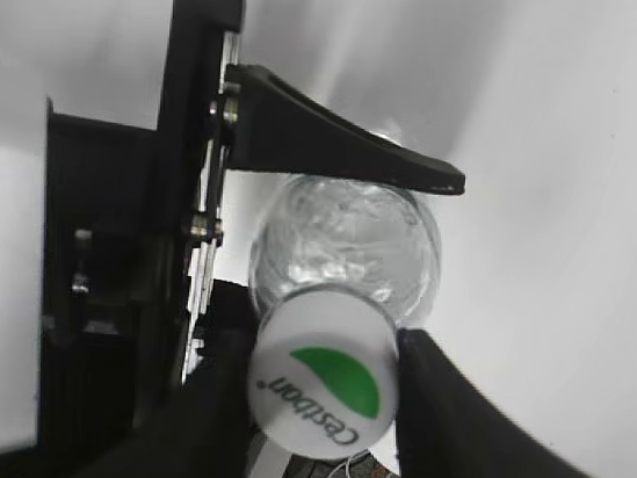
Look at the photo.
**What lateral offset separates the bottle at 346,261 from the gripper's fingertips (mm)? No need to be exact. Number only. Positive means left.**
-7

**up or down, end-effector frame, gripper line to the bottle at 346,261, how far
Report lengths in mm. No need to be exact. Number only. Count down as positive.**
-6

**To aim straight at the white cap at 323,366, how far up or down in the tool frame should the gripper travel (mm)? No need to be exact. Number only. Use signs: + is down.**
-11

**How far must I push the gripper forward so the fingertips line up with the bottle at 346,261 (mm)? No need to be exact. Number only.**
45

